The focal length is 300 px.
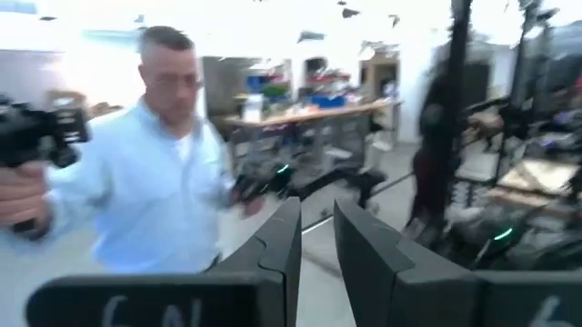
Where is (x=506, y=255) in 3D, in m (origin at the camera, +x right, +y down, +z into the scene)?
(0.416, 0.179, 0.560)

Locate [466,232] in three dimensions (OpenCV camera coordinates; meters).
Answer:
(0.327, 0.129, 0.543)

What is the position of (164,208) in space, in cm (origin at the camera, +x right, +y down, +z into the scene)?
(-32.9, 12.1, 77.1)

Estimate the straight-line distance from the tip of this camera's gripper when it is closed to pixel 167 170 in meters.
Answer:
0.731

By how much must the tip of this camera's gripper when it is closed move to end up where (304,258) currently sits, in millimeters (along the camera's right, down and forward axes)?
(120, 853, 2570)

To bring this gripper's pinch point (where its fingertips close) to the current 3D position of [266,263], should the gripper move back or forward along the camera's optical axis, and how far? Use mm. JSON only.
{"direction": "back", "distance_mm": 47}

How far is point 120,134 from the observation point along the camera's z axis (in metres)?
0.708

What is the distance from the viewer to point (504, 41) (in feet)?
13.815

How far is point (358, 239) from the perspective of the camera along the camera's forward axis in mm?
79

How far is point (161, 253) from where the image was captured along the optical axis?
793 mm

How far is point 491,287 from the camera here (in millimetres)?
35

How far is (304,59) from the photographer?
4.753 meters

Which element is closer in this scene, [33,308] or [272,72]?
[33,308]

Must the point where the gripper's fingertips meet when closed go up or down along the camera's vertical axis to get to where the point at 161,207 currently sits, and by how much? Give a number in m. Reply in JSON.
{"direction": "down", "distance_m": 0.099}

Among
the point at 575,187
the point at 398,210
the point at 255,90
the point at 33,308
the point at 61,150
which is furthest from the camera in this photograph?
the point at 255,90

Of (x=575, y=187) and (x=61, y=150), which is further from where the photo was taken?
(x=575, y=187)

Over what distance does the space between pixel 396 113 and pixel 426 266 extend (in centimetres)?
555.4

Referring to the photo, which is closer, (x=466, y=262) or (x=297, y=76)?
(x=466, y=262)

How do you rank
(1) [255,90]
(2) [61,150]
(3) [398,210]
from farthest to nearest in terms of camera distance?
(1) [255,90] → (3) [398,210] → (2) [61,150]

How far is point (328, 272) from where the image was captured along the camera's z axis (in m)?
2.467

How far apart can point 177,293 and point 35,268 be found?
3303 millimetres

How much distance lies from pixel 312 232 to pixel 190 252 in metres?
2.390

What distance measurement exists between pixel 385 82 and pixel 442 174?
15.644 feet

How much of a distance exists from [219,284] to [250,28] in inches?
189.35

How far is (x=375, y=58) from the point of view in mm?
5002

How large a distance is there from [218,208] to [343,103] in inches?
135.30

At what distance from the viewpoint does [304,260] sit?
2.648 meters
